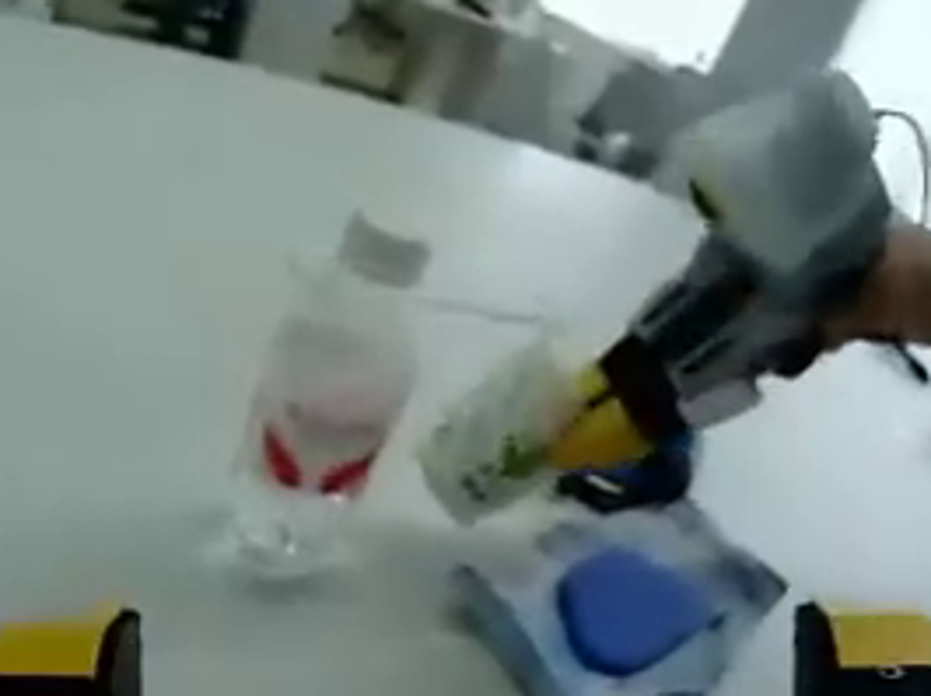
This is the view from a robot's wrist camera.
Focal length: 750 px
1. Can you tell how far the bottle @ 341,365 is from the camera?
Around 26.9 cm.
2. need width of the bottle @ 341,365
Somewhere near 5.3 cm.
